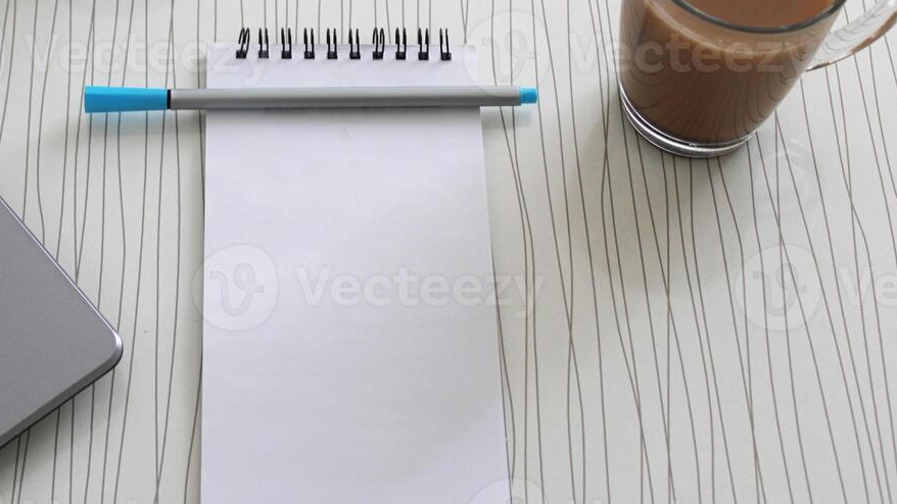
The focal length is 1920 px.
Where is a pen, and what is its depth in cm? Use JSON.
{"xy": [301, 100], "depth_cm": 71.8}
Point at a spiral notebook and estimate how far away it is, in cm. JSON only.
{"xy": [347, 315], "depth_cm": 68.6}
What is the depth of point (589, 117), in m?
0.732
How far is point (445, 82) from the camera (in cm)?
73.2
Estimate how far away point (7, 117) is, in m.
0.726
